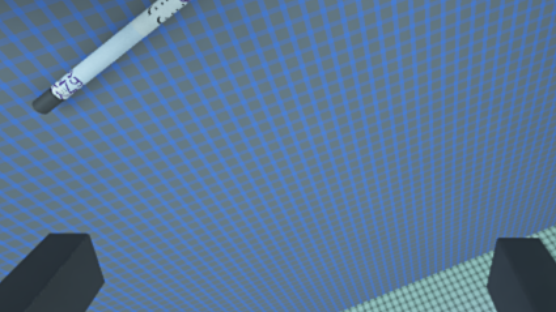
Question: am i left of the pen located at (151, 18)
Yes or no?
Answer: No.

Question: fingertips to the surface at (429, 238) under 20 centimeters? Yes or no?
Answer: No.

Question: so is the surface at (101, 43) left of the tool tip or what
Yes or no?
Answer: Yes.

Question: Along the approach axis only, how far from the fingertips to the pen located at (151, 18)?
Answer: 11.1 centimeters.

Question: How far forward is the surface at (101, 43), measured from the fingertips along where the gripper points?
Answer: 11.4 centimeters.

